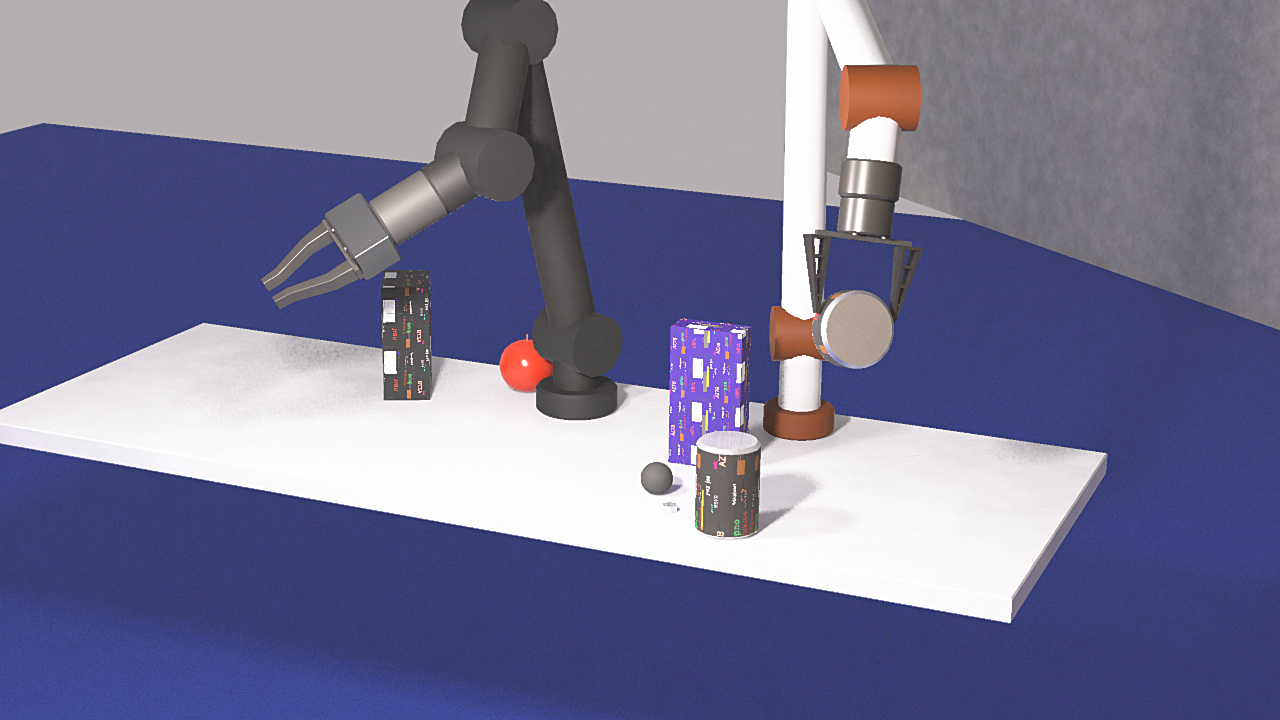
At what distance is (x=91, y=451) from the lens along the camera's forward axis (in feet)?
8.852

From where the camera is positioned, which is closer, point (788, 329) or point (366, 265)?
point (366, 265)

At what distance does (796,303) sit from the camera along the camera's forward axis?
2695 mm

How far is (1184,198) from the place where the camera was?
6130mm

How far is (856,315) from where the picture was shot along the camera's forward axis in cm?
225.2

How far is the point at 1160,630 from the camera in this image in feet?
12.756

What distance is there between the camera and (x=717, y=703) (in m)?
3.573

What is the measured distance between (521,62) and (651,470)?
529 mm

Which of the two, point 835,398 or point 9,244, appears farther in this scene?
point 9,244

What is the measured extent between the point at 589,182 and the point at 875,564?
5364mm

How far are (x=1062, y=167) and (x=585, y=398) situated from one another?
413.5cm

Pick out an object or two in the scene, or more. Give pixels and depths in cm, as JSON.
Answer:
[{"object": "box", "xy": [406, 335], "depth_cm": 283.6}]

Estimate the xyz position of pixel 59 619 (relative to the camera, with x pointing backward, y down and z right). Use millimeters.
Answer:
(-3866, 481, -1077)

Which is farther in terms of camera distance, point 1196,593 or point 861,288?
point 861,288

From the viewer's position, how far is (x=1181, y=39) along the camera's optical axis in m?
6.058

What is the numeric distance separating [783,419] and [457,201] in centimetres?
53.1

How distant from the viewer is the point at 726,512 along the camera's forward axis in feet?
7.792

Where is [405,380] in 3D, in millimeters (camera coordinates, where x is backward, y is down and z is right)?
(-2855, 28, -321)
